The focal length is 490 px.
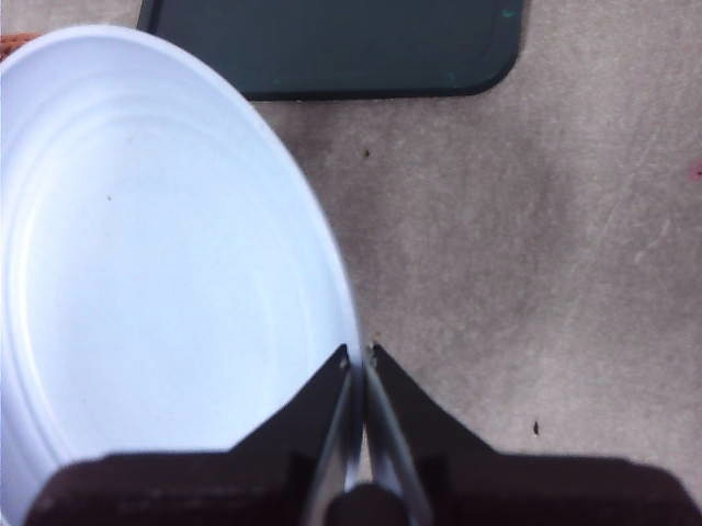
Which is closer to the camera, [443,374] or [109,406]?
[109,406]

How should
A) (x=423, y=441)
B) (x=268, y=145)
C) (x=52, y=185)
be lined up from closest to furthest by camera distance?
(x=423, y=441)
(x=268, y=145)
(x=52, y=185)

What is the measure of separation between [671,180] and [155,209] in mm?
216

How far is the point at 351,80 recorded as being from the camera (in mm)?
284

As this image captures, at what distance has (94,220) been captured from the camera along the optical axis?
18.5 centimetres

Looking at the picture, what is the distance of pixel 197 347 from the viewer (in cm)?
17.8

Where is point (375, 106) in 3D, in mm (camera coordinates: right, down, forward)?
(9, -89, 283)

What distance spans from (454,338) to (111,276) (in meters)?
0.16

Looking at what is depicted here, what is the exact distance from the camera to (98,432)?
19.6 centimetres

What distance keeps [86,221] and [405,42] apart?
0.19m

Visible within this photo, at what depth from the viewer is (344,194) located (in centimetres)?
28.2

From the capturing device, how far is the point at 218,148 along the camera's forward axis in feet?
0.51

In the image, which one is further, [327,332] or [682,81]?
[682,81]

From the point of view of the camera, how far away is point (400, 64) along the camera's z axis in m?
0.28

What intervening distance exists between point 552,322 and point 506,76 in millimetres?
128

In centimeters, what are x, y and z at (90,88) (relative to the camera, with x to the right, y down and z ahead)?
(-8.8, -5.7, 16.3)

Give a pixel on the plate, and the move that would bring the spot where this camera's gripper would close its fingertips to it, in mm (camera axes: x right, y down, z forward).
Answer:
(166, 285), offset (-71, -21, 56)

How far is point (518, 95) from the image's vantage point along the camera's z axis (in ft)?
0.83
